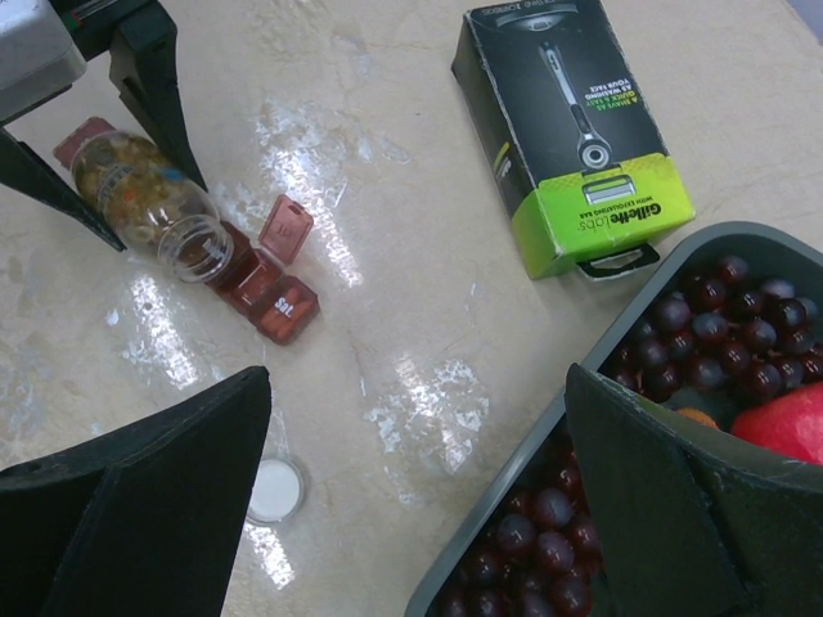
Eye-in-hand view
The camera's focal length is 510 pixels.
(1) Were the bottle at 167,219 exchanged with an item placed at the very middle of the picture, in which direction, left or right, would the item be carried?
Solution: left
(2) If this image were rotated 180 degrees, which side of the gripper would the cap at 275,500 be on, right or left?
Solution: right
